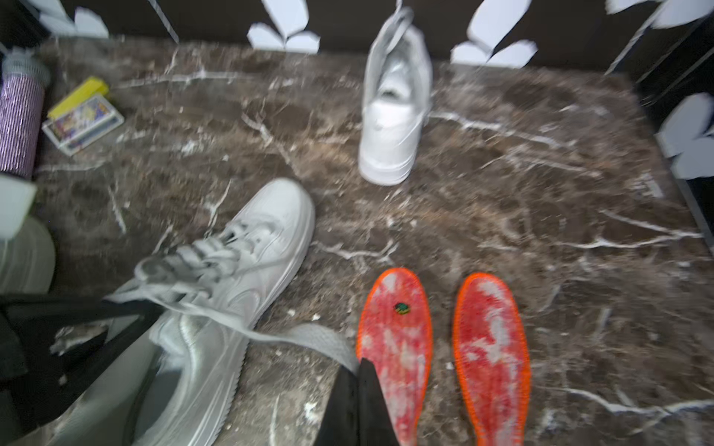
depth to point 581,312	11.1 inches
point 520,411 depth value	9.0 inches
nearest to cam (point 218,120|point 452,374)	Point 452,374
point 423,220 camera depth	13.0 inches
